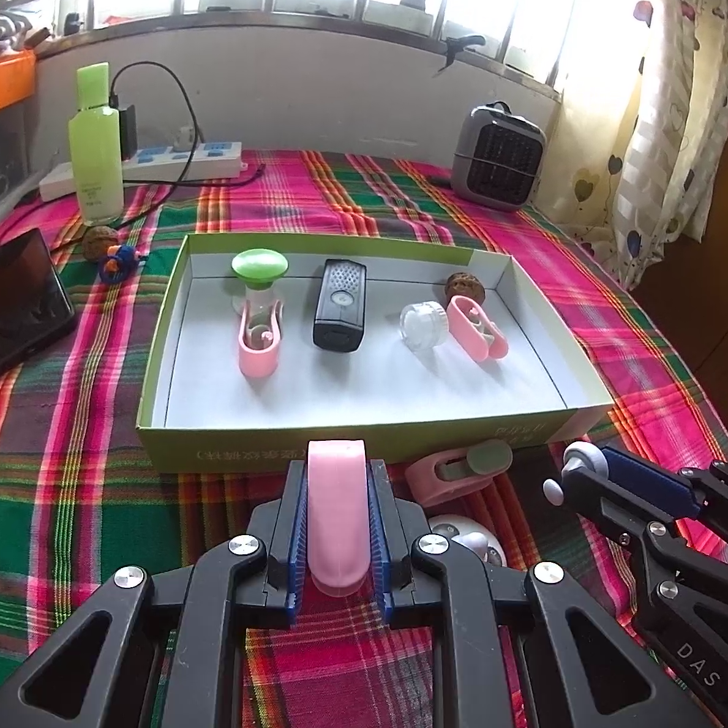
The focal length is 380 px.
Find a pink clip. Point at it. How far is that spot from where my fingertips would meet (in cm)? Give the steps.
Where the fingertips would meet: at (334, 474), depth: about 13.1 cm
Pink clip: at (469, 322), depth: about 22.5 cm
Ahead = object depth - fingertip depth = 22.5 - 13.1 = 9.4 cm
Right of the fingertips: about 8.4 cm
Down from the fingertips: about -6.8 cm
Total distance = sqrt(ahead^2 + right^2 + down^2) = sqrt(9.4^2 + 8.4^2 + (-6.8)^2) = 14.3 cm
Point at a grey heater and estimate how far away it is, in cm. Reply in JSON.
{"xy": [500, 149], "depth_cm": 37.4}
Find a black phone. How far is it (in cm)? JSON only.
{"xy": [24, 309], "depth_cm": 19.0}
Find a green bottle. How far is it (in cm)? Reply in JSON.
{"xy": [95, 138], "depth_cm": 22.5}
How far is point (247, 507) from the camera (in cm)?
15.0
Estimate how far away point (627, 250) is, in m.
0.486
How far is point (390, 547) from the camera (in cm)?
7.9
